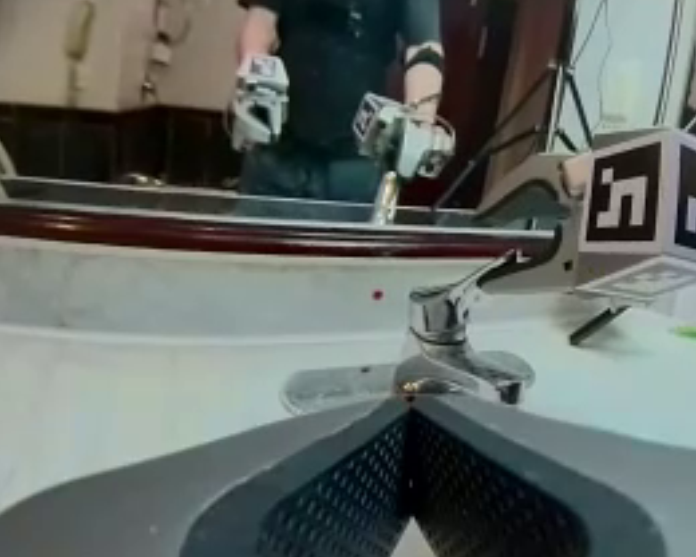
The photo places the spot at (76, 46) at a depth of 131.9 centimeters.
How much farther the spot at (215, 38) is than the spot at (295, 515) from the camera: 181.1 centimeters.
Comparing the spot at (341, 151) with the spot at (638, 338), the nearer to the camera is the spot at (638, 338).
